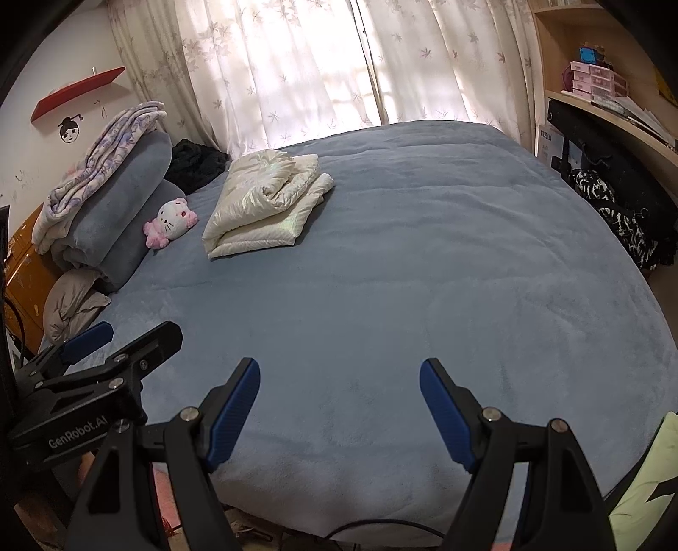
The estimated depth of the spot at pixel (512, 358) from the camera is 11 in.
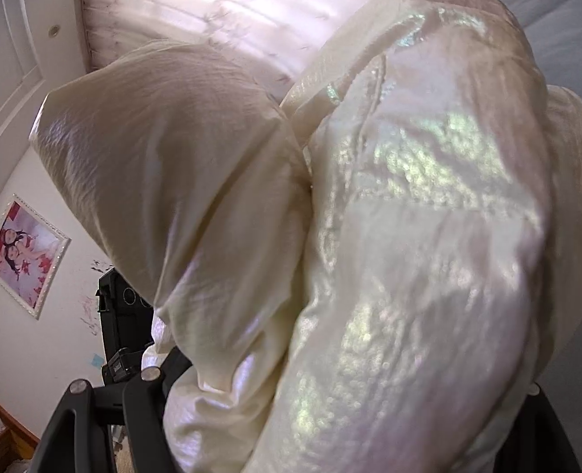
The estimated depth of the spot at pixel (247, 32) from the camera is 42 in.
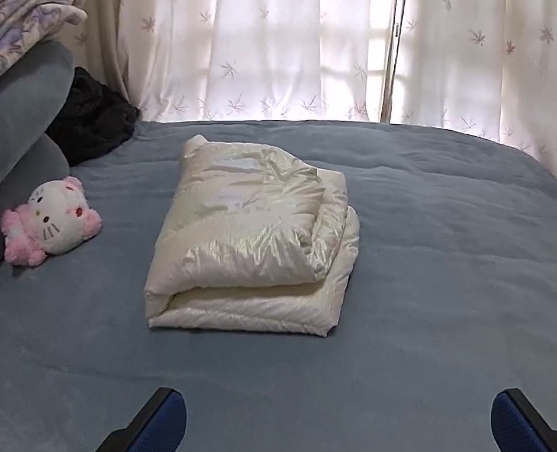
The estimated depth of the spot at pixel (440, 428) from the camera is 14 in.
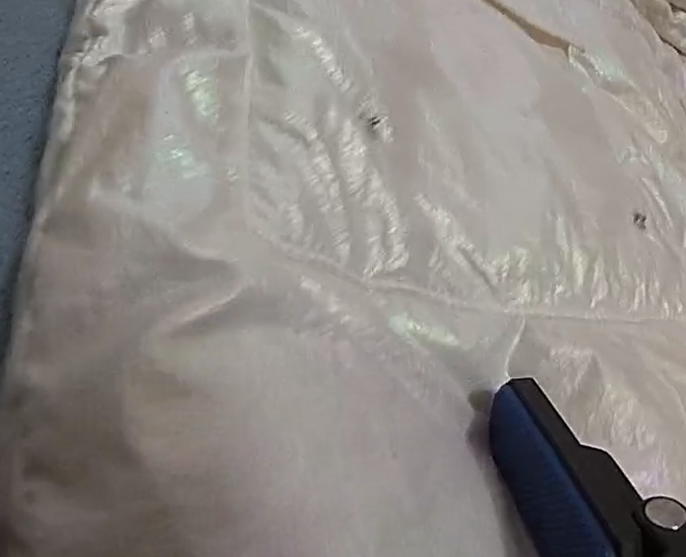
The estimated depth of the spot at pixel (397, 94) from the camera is 6 in.
